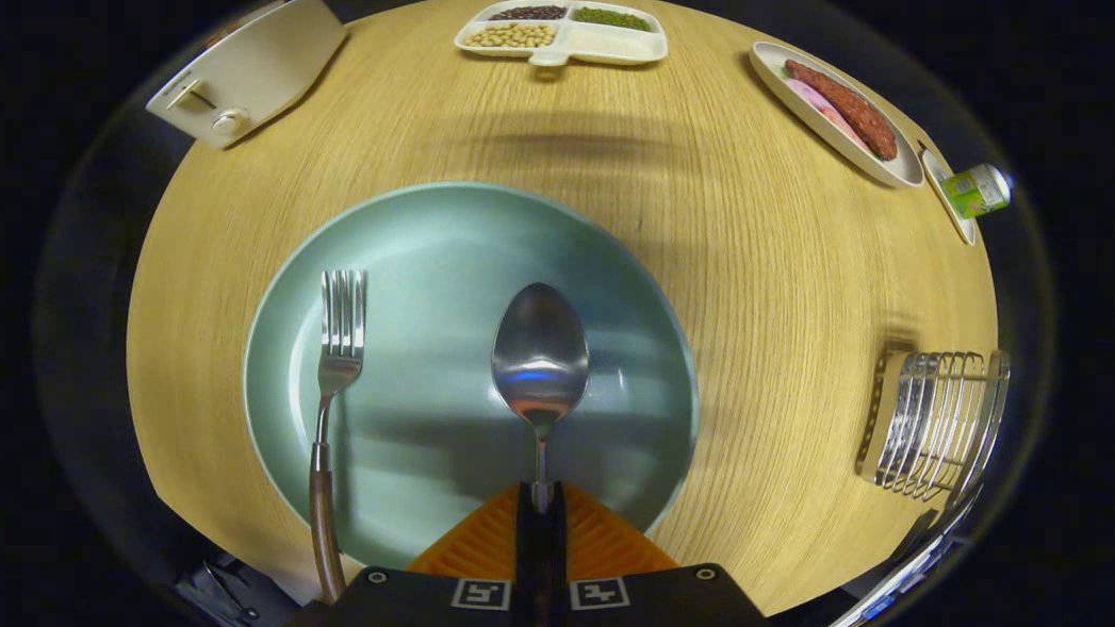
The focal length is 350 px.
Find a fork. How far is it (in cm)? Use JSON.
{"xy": [342, 282], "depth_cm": 14.5}
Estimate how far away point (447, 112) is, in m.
0.161
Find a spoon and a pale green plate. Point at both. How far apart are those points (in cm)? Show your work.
Spoon: pixel (540, 355), depth ≈ 13.6 cm
Pale green plate: pixel (451, 243), depth ≈ 14.7 cm
Difference in the image plane ≈ 7.0 cm
Depth difference = 14.7 − 13.6 = 1.1 cm
Distance = √(difference in the image plane² + depth difference²) = √(7.0² + 1.1²) = 7.1 cm
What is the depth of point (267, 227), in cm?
16.5
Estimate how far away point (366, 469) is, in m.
0.152
